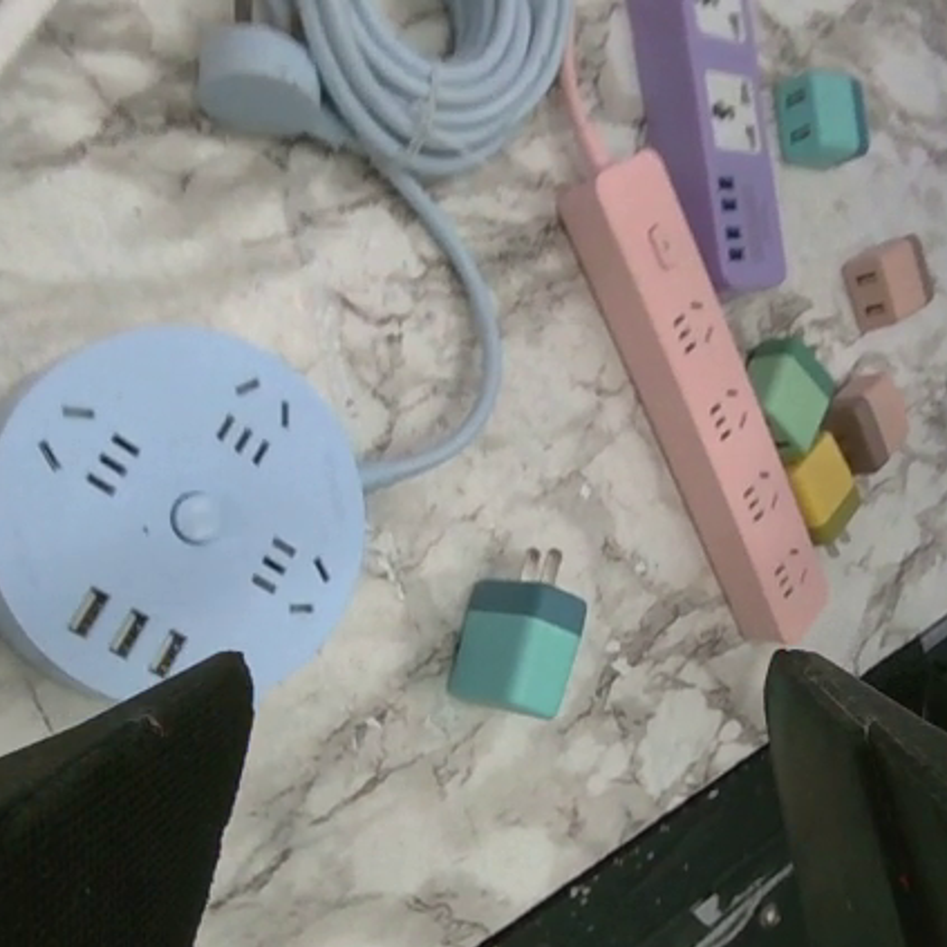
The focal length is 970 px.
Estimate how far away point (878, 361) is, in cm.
56.7
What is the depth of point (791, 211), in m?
0.513
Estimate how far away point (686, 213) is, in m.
0.434
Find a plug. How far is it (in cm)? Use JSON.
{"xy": [522, 625], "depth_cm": 34.0}
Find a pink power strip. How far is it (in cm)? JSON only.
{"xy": [621, 213], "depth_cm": 38.9}
